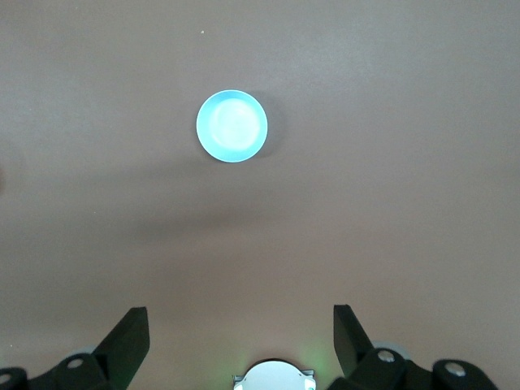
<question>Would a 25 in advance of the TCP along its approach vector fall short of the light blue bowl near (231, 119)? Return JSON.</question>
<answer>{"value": false}</answer>
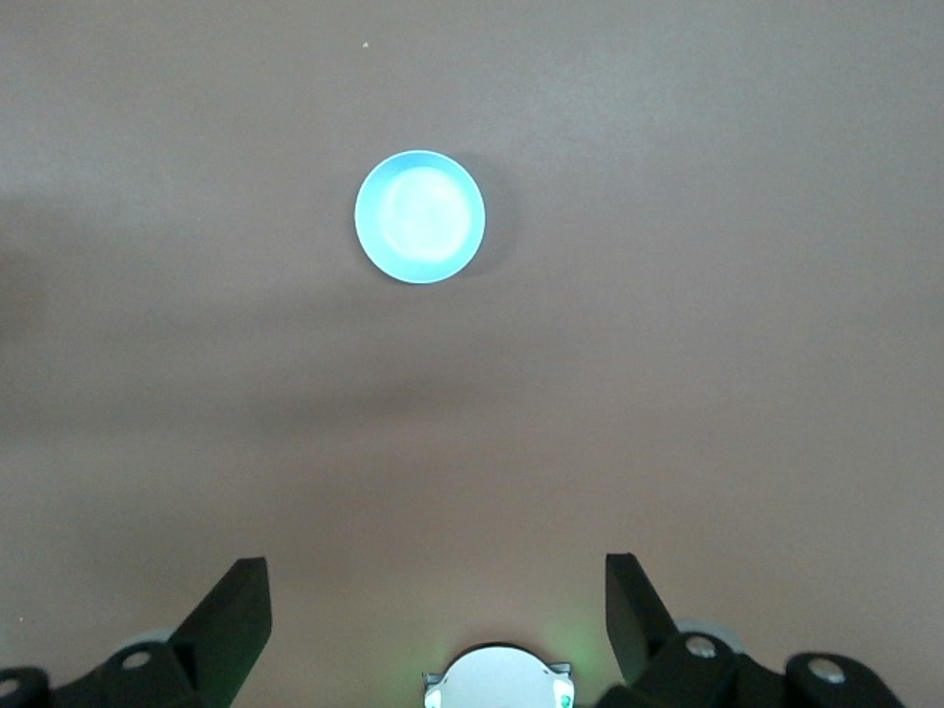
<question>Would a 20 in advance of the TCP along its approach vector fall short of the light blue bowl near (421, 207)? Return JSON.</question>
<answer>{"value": false}</answer>
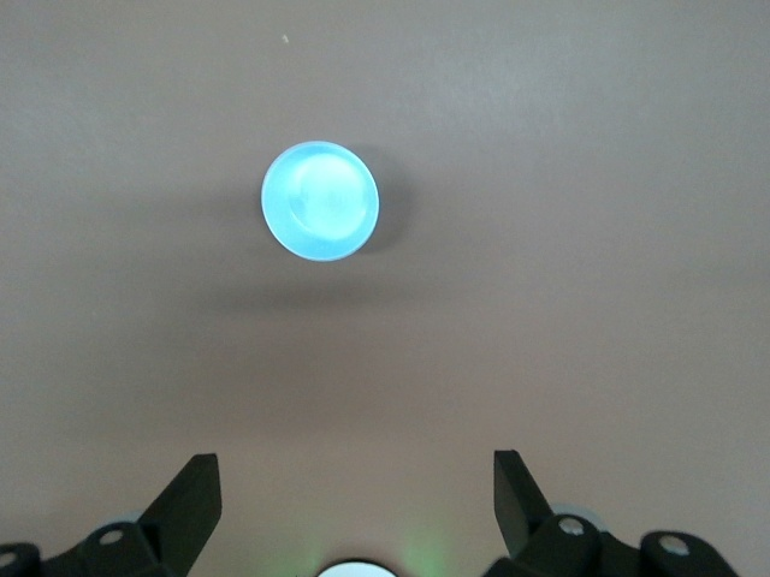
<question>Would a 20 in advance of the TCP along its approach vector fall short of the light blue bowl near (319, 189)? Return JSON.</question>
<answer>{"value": false}</answer>
